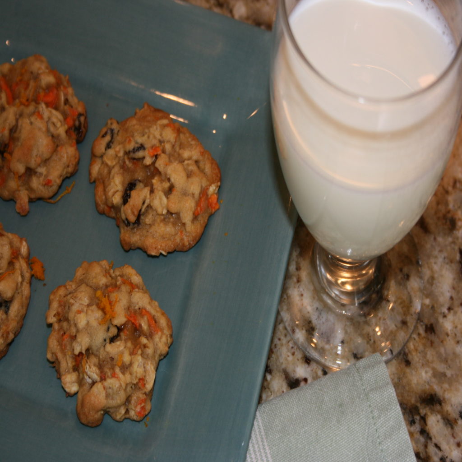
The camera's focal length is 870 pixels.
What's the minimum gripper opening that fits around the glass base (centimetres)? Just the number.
6.7

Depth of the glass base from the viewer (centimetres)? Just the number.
41.5

